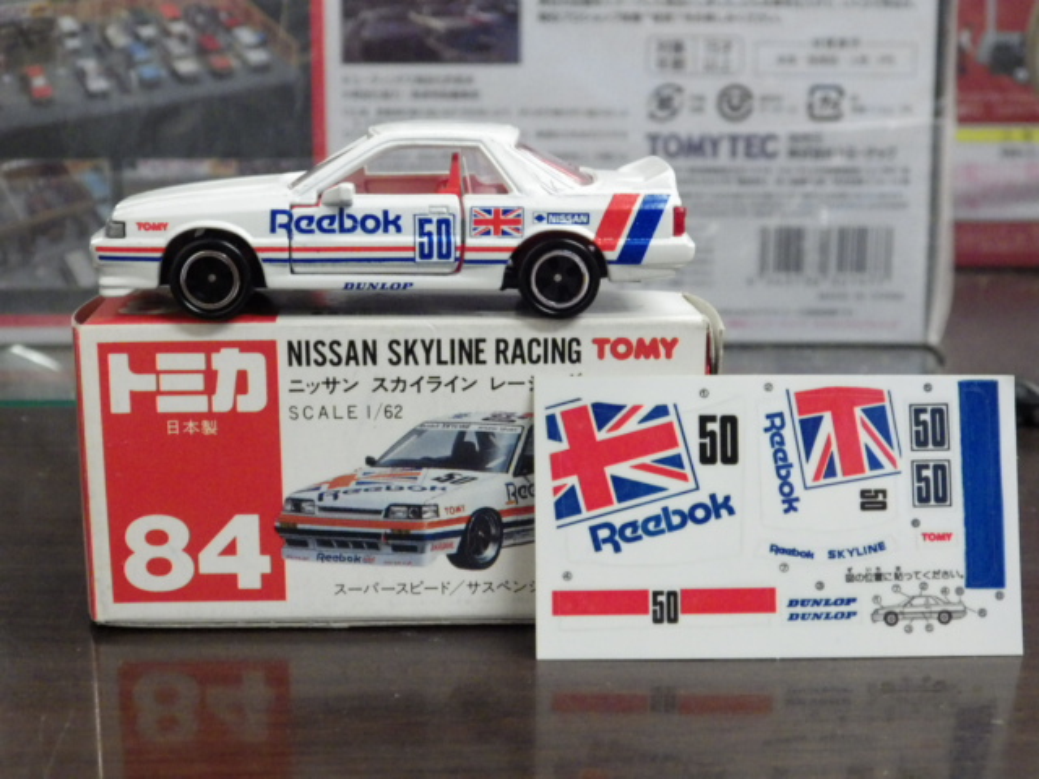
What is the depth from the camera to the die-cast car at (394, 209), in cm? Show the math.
Edges: (90, 247), (694, 239)
True span across the view ≈ 7.8 cm
Apparent span = √((694 − 90)² + (247 − 239)²) = 604 px
Focal length ≈ 1770 px
Distance from the camera = focal length × true span ÷ apparent span = 1770 × 7.8 ÷ 604 = 22.9 cm
